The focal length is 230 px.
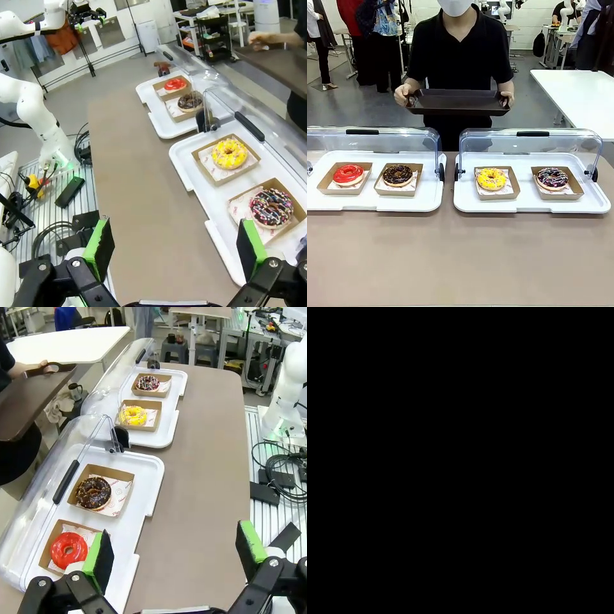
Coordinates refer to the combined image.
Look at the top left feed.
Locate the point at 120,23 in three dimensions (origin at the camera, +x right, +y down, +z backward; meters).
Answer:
(-0.586, -2.241, -3.554)

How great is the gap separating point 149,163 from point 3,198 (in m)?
0.48

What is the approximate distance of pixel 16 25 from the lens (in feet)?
2.43

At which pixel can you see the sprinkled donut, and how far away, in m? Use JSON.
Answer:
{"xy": [271, 207], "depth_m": 0.433}

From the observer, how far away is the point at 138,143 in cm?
77.2

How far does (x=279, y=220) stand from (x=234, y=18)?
130.64 inches

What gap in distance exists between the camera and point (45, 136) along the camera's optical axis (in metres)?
0.93

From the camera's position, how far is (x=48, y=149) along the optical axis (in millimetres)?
969

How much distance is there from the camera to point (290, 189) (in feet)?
1.59

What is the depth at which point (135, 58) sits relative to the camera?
12.470ft

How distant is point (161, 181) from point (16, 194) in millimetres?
700

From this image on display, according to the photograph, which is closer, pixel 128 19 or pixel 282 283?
pixel 282 283

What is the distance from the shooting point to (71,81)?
3.91 meters

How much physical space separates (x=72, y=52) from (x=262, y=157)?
3938 mm

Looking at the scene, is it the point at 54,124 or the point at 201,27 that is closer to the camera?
the point at 54,124

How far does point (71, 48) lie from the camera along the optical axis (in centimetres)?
351.7

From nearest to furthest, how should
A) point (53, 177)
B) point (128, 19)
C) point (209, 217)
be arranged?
point (209, 217) → point (53, 177) → point (128, 19)

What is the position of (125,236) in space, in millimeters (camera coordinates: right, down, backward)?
(-68, 200, -533)
